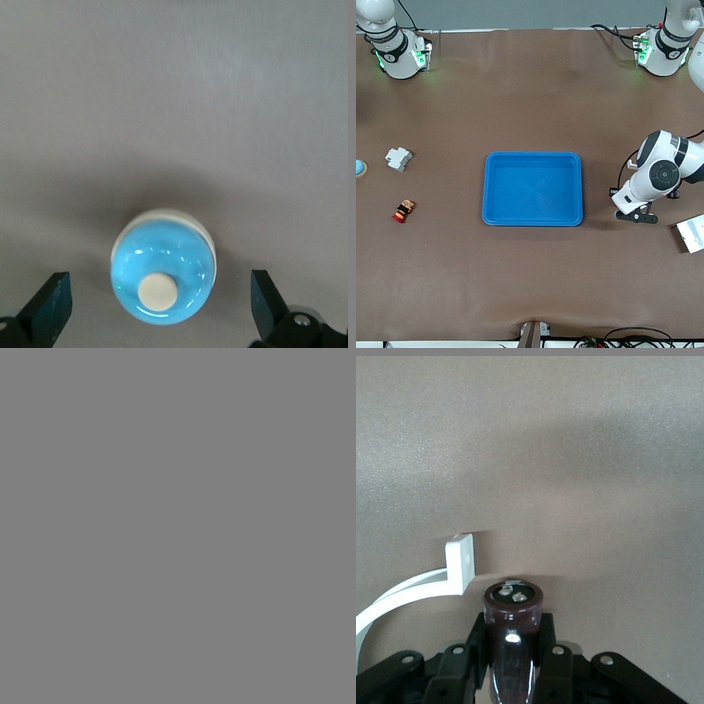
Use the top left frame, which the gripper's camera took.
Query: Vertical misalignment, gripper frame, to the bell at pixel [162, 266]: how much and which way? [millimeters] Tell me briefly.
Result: That's 11 millimeters up, gripper frame.
